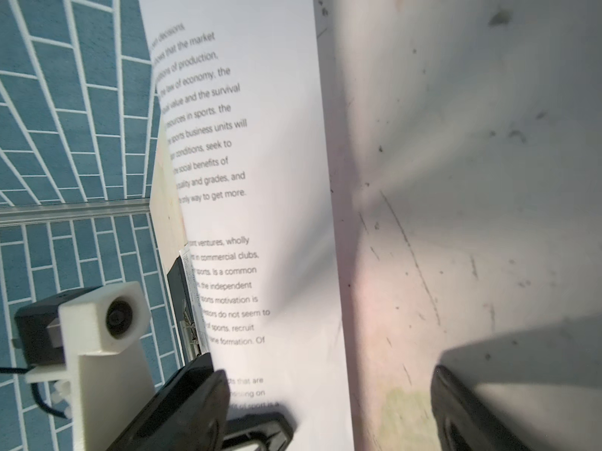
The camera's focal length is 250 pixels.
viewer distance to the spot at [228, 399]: 93 millimeters
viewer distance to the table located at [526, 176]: 61 millimeters
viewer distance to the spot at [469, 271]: 75 millimeters
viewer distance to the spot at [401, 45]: 86 millimeters
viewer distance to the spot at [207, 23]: 103 millimeters
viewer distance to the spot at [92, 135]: 503 millimeters
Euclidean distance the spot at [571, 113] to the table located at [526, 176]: 15 millimeters
